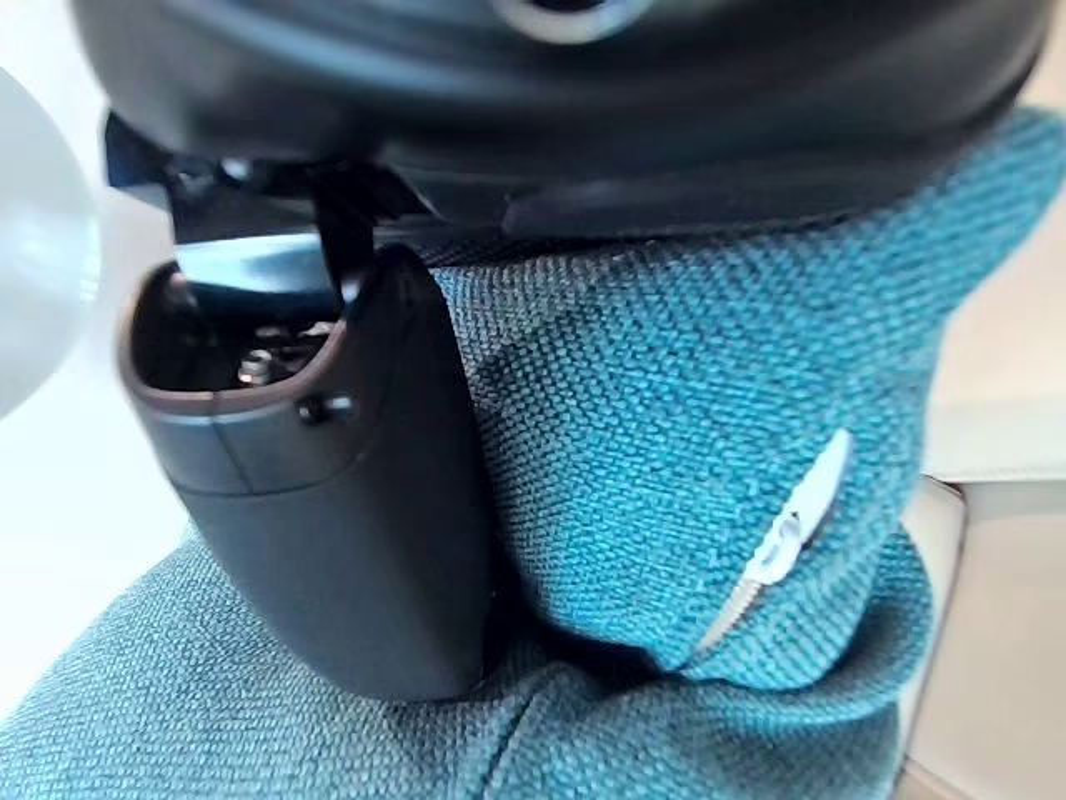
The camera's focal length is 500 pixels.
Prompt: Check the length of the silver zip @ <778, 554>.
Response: 2.9 centimeters

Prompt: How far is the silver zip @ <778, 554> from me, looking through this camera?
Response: 6.1 centimeters

